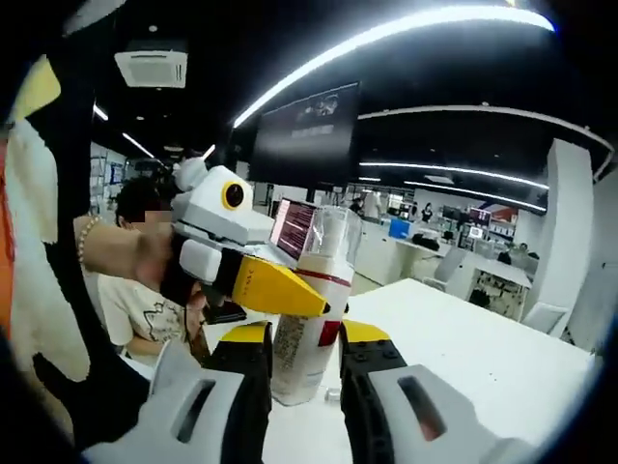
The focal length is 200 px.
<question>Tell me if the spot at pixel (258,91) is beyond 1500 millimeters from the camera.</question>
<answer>yes</answer>
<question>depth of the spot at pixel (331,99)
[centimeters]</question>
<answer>55.4 centimeters</answer>
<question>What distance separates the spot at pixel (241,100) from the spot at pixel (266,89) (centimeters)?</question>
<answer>63.9 centimeters</answer>
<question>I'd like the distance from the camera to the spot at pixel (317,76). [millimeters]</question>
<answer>2236 millimeters</answer>
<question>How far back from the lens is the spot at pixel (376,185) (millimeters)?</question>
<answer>5775 millimeters</answer>
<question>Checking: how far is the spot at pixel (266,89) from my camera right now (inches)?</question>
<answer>99.5 inches</answer>
